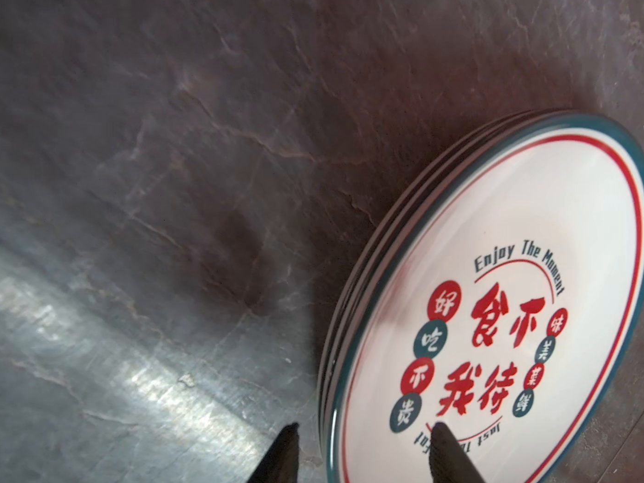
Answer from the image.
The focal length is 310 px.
In the pointing direction, the distance still to close between the jaws and the top plate at pixel x=489, y=334 is 6 cm.
The lateral offset of the top plate at pixel x=489, y=334 from the gripper fingertips is 6 cm right.
